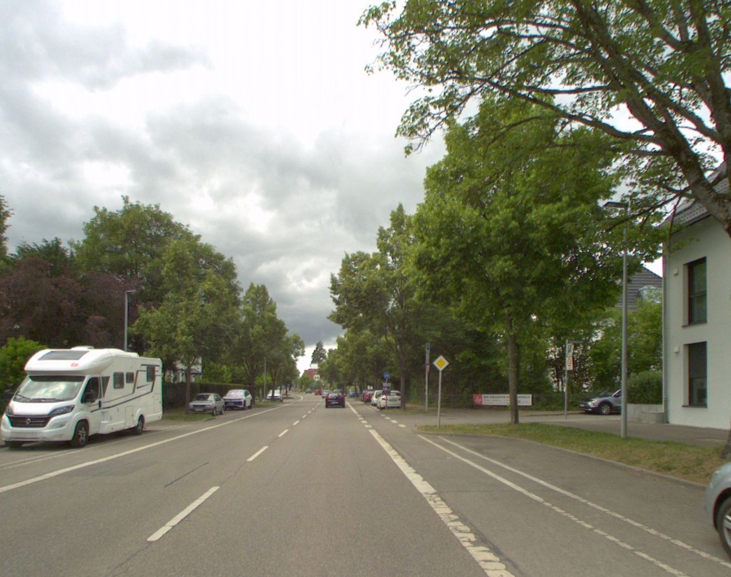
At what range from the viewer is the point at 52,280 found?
28296 millimetres

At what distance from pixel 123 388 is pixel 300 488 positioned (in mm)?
10920

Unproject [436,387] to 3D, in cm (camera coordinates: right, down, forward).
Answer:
(581, 815, 4239)

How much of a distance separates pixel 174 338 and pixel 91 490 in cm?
1912

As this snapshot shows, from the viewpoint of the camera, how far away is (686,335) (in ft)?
62.2

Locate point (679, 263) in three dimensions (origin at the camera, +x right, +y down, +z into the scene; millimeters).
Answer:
(11210, -741, 19827)

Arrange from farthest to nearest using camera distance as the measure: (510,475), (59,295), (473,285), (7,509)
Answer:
(59,295)
(473,285)
(510,475)
(7,509)

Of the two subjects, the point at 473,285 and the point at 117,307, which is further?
the point at 117,307

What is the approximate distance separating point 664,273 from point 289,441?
50.2 feet

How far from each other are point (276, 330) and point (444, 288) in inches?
1159

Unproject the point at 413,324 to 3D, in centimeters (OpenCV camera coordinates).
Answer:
(304, 245, 3403)

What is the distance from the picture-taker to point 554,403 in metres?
32.4

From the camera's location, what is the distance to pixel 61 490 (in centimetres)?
736

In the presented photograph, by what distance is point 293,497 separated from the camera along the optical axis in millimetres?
6850

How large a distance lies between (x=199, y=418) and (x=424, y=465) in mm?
18631

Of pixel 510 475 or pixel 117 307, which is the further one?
pixel 117 307

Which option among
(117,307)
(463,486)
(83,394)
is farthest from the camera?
(117,307)

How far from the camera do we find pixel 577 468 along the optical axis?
9.44 m

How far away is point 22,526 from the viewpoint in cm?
520

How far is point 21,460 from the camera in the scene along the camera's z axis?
10.8 m

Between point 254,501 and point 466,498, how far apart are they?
2928mm

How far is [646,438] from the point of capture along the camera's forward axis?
13602 millimetres

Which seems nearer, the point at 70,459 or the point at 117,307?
the point at 70,459
